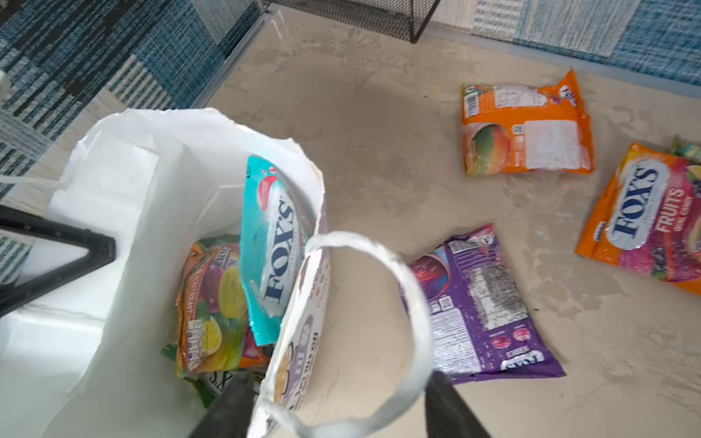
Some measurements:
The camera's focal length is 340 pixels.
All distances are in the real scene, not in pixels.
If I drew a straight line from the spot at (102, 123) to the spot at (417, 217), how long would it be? Roughly 35 cm
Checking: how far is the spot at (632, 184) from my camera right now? Roughly 39 cm
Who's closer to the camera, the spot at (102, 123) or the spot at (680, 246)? The spot at (102, 123)
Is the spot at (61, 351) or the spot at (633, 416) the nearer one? The spot at (61, 351)
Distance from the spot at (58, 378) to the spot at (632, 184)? Roughly 53 cm
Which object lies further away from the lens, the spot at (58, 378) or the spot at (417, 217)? The spot at (417, 217)
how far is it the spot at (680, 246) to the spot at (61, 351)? Roughly 53 cm
